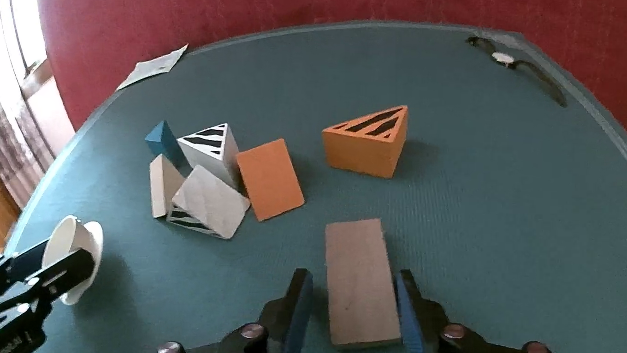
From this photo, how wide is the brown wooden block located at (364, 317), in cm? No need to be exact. 3 cm.
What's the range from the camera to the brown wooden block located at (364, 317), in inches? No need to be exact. 4 in.
